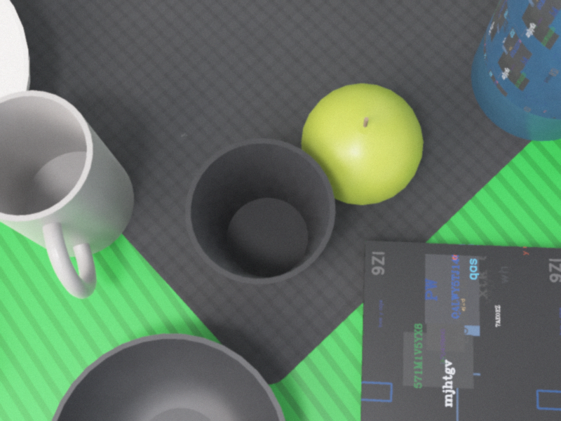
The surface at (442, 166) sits 20.0 inches from the camera.
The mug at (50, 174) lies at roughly 20.2 inches from the camera.
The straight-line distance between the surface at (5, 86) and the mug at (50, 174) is 2.6 inches.
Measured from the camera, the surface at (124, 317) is 19.5 inches away.
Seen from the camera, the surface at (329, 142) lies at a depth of 17.7 inches.
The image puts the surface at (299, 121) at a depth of 20.4 inches.
